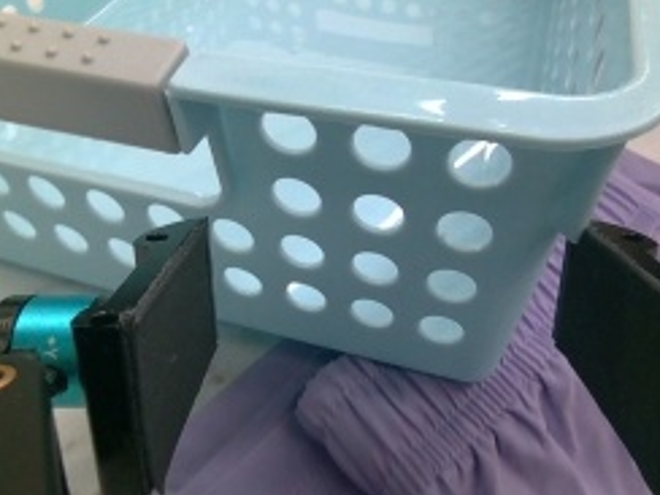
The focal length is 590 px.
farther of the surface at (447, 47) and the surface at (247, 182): surface at (447, 47)
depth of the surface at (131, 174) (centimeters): 20
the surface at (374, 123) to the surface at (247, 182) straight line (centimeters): 3
